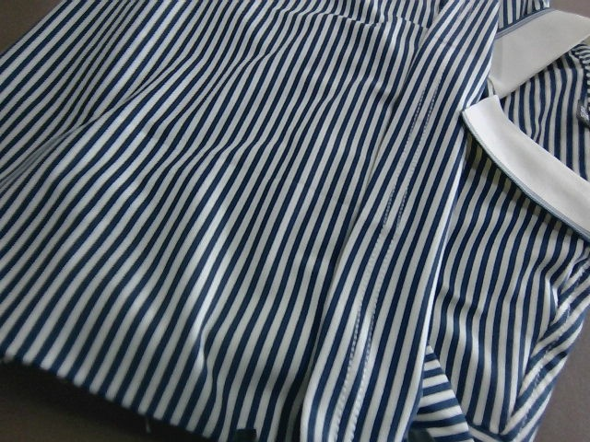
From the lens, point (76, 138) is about 19.8 centimetres away.
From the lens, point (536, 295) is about 20.5 centimetres away.
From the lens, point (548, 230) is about 22.5 centimetres away.
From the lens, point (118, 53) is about 23.2 centimetres away.
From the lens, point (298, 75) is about 24.4 centimetres away.
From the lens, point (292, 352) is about 17.4 centimetres away.
